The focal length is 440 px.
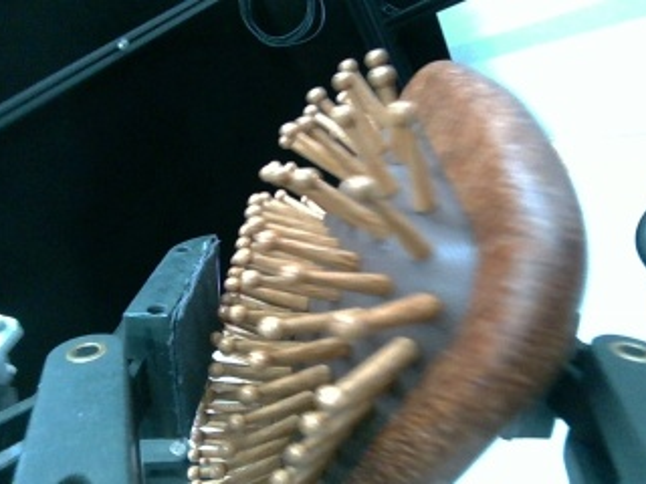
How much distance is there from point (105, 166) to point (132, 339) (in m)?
1.158

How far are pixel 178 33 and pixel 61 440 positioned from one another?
4.267 feet

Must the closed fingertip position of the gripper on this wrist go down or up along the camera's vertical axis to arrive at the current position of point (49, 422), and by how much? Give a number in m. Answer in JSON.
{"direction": "down", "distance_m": 0.017}

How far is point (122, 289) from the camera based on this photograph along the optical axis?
1.166 m

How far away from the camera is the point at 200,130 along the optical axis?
1237mm

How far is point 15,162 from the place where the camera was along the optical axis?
3.182ft

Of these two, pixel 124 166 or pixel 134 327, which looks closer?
pixel 134 327

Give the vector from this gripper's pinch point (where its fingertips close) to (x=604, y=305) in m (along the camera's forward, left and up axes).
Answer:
(0.176, -0.177, -0.032)

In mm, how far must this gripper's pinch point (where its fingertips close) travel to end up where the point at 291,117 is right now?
1360

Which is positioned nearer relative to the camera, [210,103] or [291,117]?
[210,103]

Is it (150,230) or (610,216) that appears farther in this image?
(150,230)

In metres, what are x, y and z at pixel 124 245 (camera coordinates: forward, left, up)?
(1.151, 0.541, -0.009)

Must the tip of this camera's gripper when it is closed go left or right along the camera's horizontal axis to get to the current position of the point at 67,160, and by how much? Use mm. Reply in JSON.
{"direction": "left", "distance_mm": 632}

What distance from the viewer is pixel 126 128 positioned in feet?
3.638

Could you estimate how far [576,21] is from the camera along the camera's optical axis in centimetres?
125.1

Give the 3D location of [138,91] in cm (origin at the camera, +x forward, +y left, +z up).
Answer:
(111.2, 48.4, 39.4)

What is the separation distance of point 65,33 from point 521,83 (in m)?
1.345

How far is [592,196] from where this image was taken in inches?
15.05

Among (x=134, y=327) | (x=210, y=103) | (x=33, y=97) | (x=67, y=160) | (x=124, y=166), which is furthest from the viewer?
(x=210, y=103)

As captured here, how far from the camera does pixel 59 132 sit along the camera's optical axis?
101.2 cm

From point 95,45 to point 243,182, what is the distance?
532mm

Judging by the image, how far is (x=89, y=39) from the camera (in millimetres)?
1022

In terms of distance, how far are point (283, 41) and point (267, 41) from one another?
0.052 metres

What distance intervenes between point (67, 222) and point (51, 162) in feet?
0.504

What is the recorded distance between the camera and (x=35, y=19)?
95.9cm

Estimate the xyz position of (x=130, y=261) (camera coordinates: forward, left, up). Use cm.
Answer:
(116.7, 53.1, -5.3)

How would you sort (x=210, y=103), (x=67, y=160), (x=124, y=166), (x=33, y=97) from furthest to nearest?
(x=210, y=103), (x=124, y=166), (x=67, y=160), (x=33, y=97)
